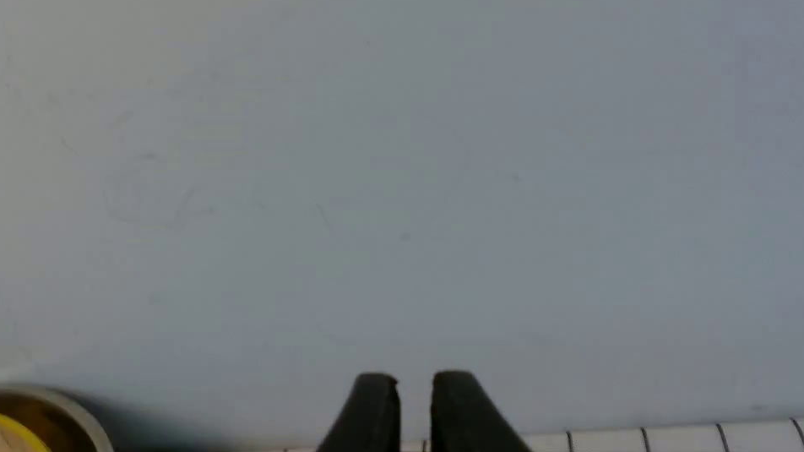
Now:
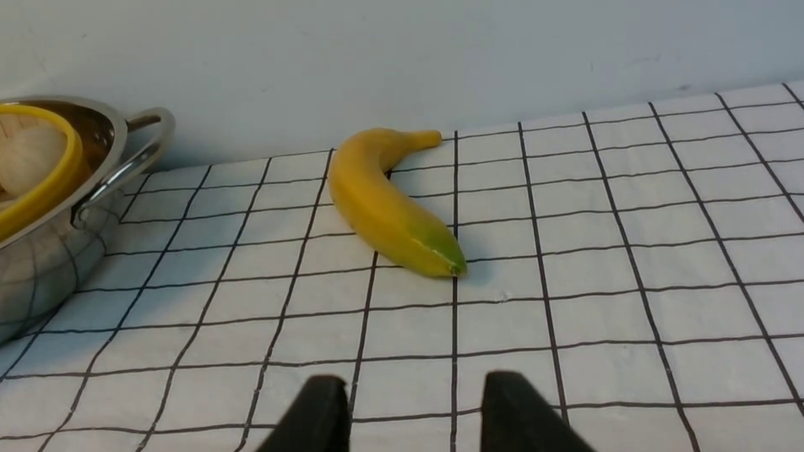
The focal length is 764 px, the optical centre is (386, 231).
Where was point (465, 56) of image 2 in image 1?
[513, 374]
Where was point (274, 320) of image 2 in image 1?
out of view
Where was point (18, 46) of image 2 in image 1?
[0, 338]
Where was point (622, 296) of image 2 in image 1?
out of view
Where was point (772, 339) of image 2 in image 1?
out of view
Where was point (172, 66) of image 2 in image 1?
[177, 364]
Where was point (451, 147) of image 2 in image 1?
out of view
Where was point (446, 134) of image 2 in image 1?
hidden
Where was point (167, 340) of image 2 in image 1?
out of view
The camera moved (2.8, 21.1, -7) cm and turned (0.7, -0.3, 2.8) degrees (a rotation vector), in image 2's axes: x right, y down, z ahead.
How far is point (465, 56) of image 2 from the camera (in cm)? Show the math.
Same point in image 1: (513, 374)
Lens distortion: small
Without the rotation = (513, 374) rotated by (-0.7, 0.3, -2.8) degrees = (524, 377)
Parallax in y = 377 - 56 = 321 px
Pixels from centre = 377 - 231 = 146 px
Depth = (focal length · move down - pixels from centre · move ahead) / parallax = (764 · 21.1 - 146 · (-7)) / 321 = (16120.4 - (-1022)) / 321 = 17142.4 / 321 = 53.4 cm
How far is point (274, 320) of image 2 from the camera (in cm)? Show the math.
Same point in image 1: out of view, so can't triangulate
Depth ≈ 41.4 cm
